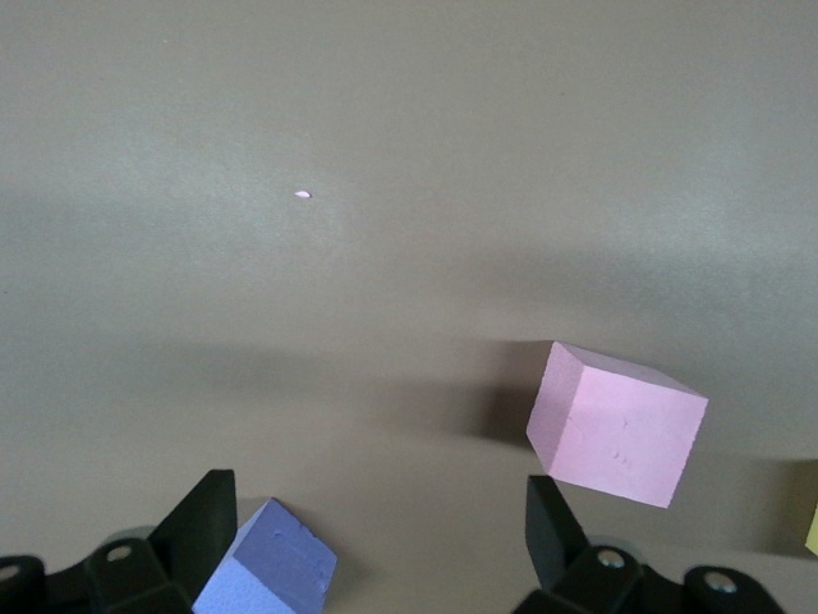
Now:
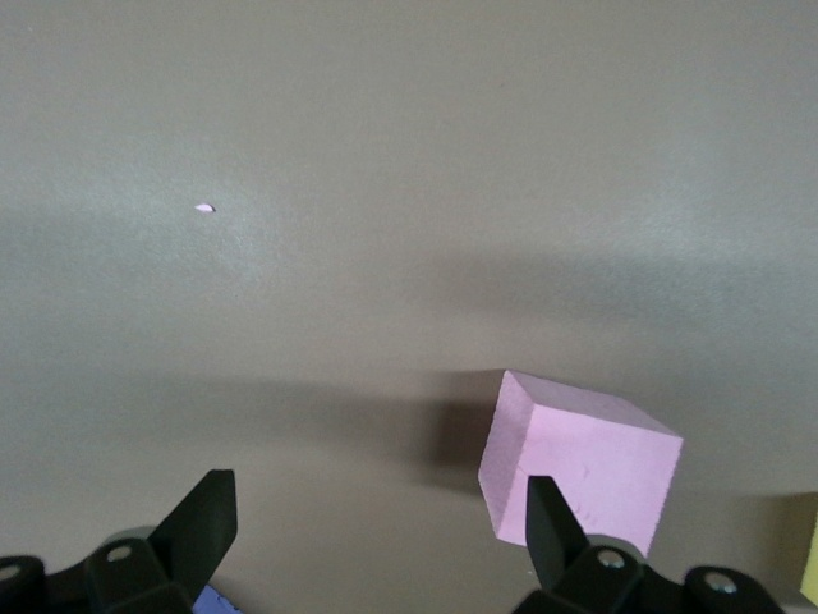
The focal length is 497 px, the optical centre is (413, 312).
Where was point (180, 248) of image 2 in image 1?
[281, 228]
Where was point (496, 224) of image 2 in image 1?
[551, 214]
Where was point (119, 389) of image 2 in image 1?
[224, 346]
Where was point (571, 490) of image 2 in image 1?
[611, 438]
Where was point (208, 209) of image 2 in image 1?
[306, 195]
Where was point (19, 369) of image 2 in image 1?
[143, 326]
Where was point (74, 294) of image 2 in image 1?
[190, 264]
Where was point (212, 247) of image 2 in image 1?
[308, 227]
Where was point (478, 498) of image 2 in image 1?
[527, 447]
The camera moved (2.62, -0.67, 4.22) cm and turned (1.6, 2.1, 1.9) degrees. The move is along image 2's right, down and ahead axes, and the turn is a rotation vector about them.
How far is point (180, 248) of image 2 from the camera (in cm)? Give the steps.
Same point in image 1: (281, 228)
Lens distortion: small
Without the rotation = (281, 228) rotated by (-1.6, -2.1, -1.9) degrees = (259, 246)
Disparity in x = 259 − 180 = 79 px
Pixels from centre = 259 − 413 = -154 px
Depth = (focal length × move right − pixels from centre × move ahead) / disparity = (497 × 2.62 − (-154) × 4.22) / 79 = (1302.14 − (-649.88)) / 79 = 1952.02 / 79 = 24.7 cm
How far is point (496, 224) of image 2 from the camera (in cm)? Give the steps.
Same point in image 1: (551, 214)
Lens distortion: small
Without the rotation = (551, 214) rotated by (-1.6, -2.1, -1.9) degrees = (528, 225)
Disparity in x = 528 − 496 = 32 px
Pixels from centre = 528 − 413 = 115 px
Depth = (focal length × move right − pixels from centre × move ahead) / disparity = (497 × 2.62 − 115 × 4.22) / 32 = (1302.14 − 485.3) / 32 = 816.84 / 32 = 25.5 cm
